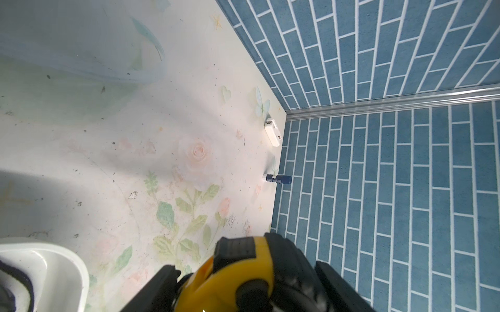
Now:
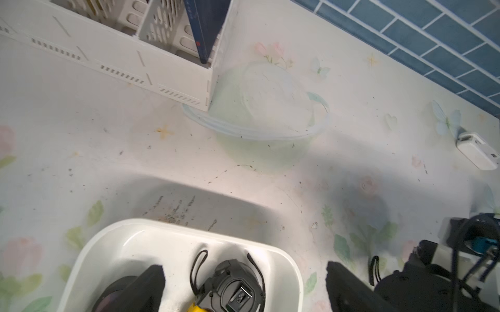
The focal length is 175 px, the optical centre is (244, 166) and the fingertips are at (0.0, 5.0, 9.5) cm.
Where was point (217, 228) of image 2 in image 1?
out of view
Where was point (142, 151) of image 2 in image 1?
out of view
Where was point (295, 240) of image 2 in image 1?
[101, 216]
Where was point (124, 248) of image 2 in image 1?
out of view
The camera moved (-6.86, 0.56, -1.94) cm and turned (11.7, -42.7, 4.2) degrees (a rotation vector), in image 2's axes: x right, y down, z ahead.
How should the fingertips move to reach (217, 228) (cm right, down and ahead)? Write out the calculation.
Same point in image 1: out of view, so can't triangulate
Estimated depth: about 26.3 cm
Right of the camera: about -4.0 cm
Down from the camera: about 8.6 cm
From the fingertips = (right, down, depth) - fingertips = (-4.0, 8.6, 26.3) - (0.0, 5.0, 9.5) = (-4.0, 3.6, 16.8) cm
Between the fingers? no
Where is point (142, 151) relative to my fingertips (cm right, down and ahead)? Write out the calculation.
Same point in image 1: out of view, so can't triangulate
Estimated depth: about 24.8 cm
Right of the camera = (x - centre x) * depth / focal length = (142 - 244) * 24.8 / 175 = -14.5 cm
Down from the camera = (y - centre y) * depth / focal length = (151 - 166) * 24.8 / 175 = -2.1 cm
From the fingertips = (right, down, depth) - fingertips = (-14.5, -2.1, 24.8) - (0.0, 5.0, 9.5) = (-14.5, -7.1, 15.3) cm
Between the fingers? no
